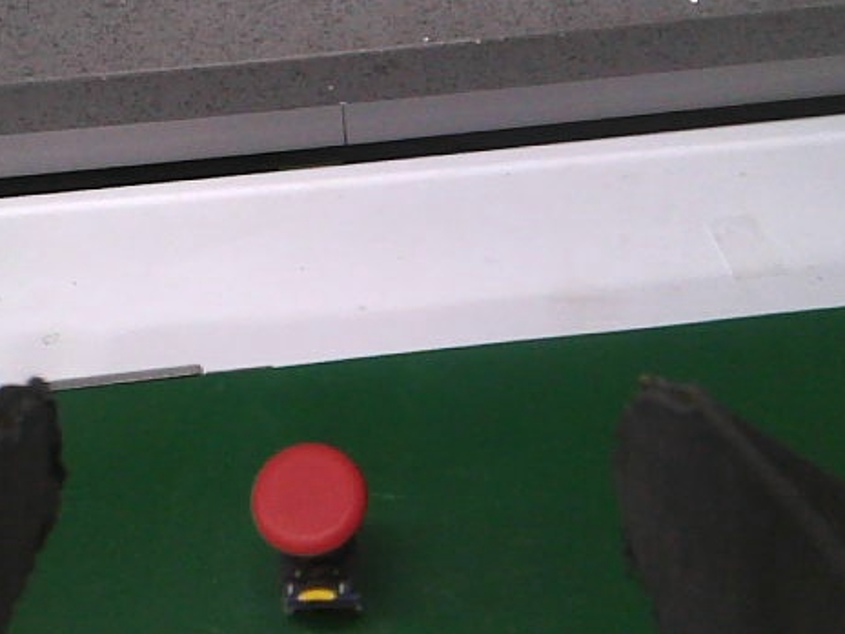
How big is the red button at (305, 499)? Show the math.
Actual span ≈ 4.0 cm
Edges: (252, 499), (366, 499)
Apparent span = 366 - 252 = 114 px
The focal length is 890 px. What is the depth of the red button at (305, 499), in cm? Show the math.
Depth = focal length × actual span / apparent span = 890 × 4.0 / 114 = 31.2 cm
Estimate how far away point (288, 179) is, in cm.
58.0
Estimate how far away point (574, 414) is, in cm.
38.7
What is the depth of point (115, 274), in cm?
53.9
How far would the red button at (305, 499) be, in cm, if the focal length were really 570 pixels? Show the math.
Depth = focal length × actual span / apparent span = 570 × 4.0 / 114 = 20.0 cm
